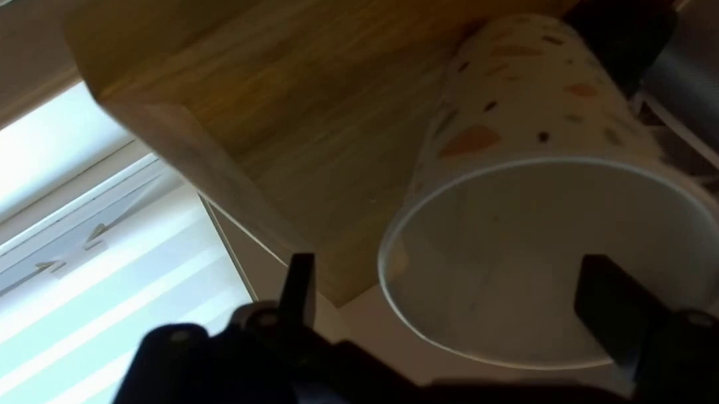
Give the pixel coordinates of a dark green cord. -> Not found
From the spot at pixel 484,300, how far is the spot at pixel 204,170 in inches? -> 4.6 inches
How long would a straight line from the spot at pixel 29,383 to the spot at pixel 265,281 be in inches? -> 11.1 inches
What is the direct line distance between the cup at 523,123 and the spot at pixel 156,125 in inches? -> 4.3 inches
